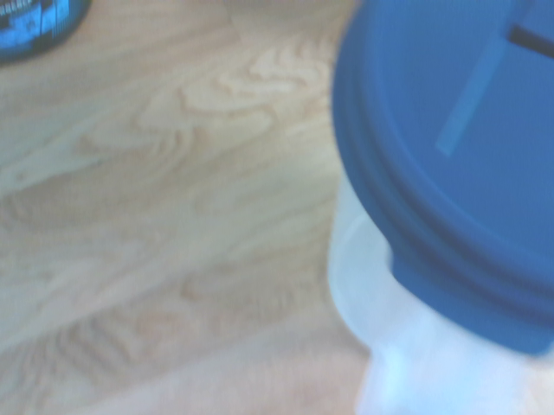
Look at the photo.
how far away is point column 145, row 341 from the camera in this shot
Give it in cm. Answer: Depth: 32.5 centimetres.
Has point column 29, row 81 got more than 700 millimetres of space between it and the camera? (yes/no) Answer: No
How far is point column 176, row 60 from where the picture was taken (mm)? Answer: The depth is 392 millimetres.
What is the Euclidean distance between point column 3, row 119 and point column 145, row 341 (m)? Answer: I get 0.191 metres.
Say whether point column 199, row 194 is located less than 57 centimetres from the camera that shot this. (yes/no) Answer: Yes
